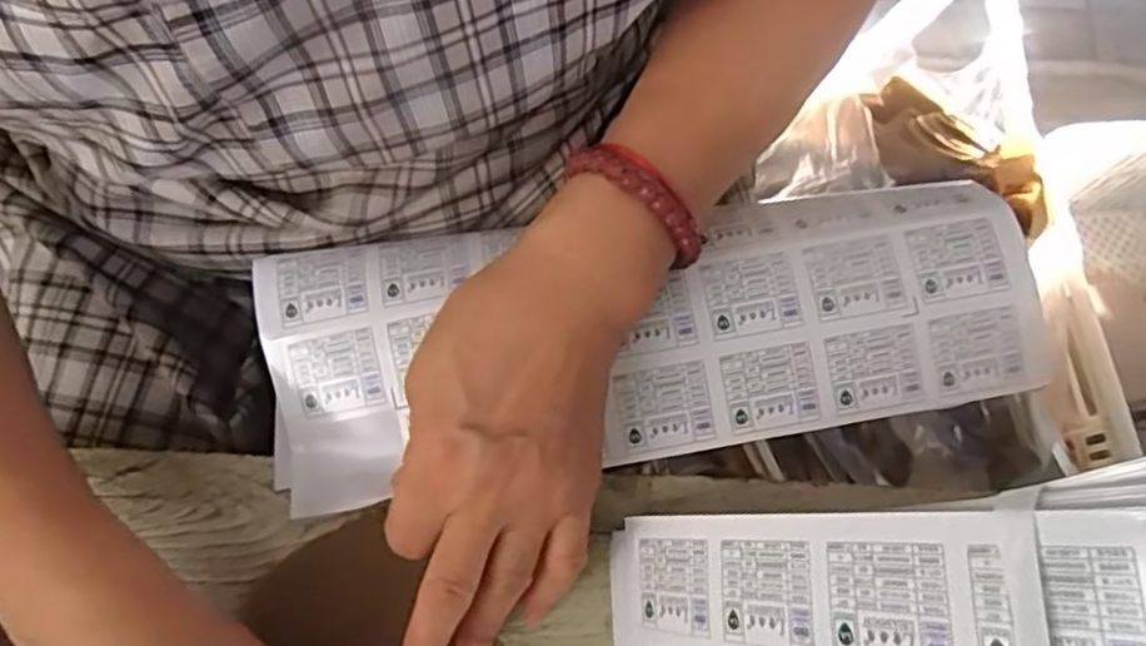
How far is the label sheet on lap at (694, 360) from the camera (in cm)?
34.5
